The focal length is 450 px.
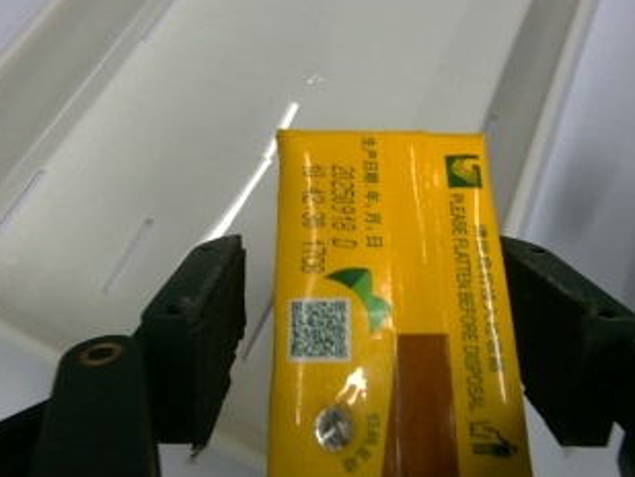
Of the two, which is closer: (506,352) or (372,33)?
(506,352)

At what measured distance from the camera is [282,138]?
8.4 cm

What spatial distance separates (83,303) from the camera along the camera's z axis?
0.600 ft

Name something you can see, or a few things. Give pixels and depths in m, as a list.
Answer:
- carton (385, 303): 0.074 m
- tray floor (146, 118): 0.213 m

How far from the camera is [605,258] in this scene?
193 millimetres

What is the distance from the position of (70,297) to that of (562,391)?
0.180 m

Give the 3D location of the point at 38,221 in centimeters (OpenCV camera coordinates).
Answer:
(-12.1, -0.8, 19.5)

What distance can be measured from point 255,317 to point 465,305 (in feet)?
0.394

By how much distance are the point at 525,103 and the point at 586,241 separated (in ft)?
0.223

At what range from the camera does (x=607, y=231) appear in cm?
19.7

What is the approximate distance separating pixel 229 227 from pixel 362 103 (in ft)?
0.289

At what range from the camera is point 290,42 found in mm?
228

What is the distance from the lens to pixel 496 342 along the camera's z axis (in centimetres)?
7.1

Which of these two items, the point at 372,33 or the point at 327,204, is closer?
the point at 327,204

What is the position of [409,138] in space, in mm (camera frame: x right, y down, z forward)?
(18, -19, 84)

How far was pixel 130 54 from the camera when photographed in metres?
0.224

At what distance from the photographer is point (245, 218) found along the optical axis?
0.197 m
